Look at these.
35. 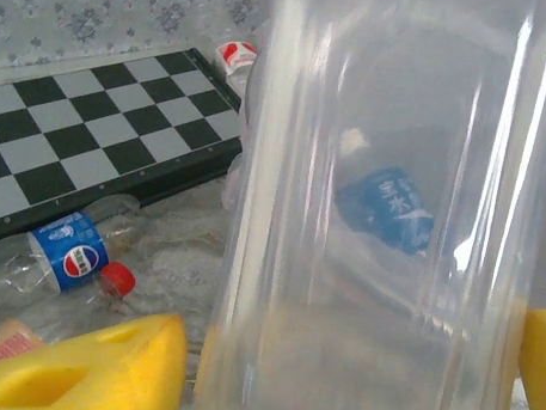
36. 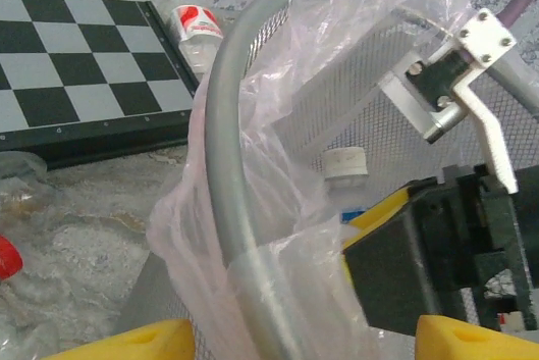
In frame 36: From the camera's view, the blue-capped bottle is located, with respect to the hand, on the left.
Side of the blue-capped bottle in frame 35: left.
